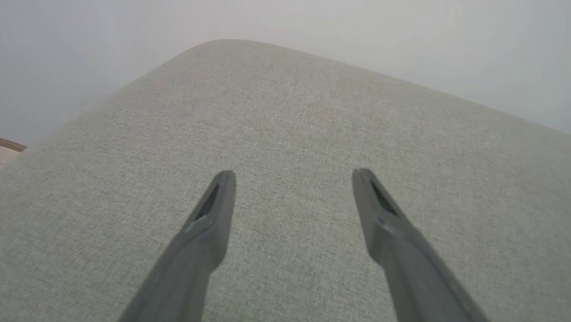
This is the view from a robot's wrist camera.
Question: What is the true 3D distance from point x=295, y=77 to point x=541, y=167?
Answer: They're about 0.291m apart.

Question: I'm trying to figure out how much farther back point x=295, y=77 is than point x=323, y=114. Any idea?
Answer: It's 0.061m farther away.

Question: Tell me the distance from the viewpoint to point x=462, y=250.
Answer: Roughly 0.210m.

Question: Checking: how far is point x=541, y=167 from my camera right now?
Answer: The depth is 0.294m.

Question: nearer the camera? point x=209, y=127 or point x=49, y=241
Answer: It's point x=49, y=241.

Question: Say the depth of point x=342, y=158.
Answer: Close to 0.262m.

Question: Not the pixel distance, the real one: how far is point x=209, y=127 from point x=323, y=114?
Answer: Looks like 0.118m.

